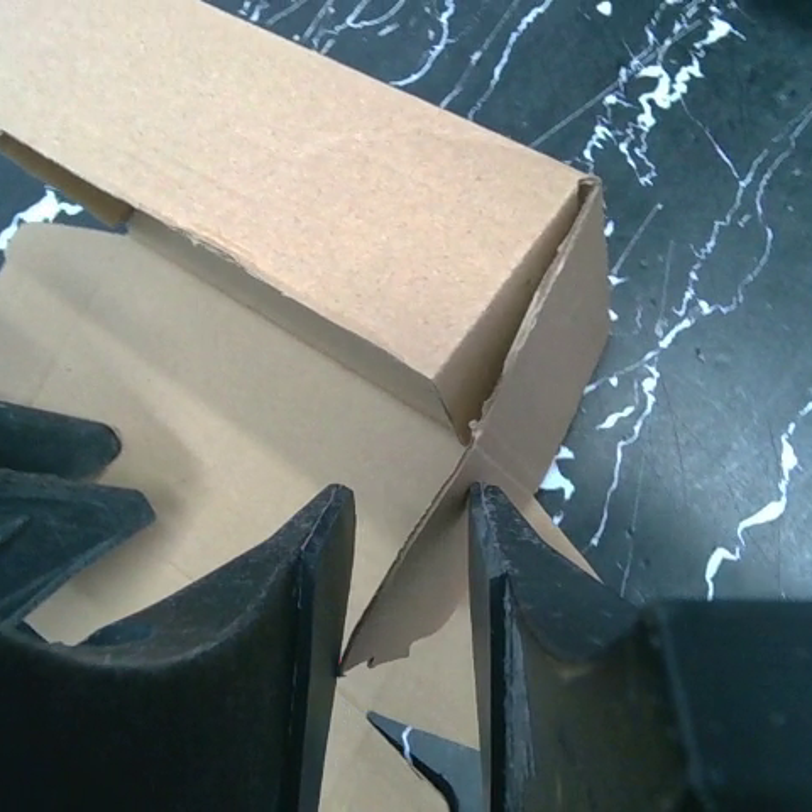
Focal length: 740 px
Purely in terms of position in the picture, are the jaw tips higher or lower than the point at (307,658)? higher
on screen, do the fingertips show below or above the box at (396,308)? below
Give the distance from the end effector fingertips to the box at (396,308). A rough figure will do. 0.04 m
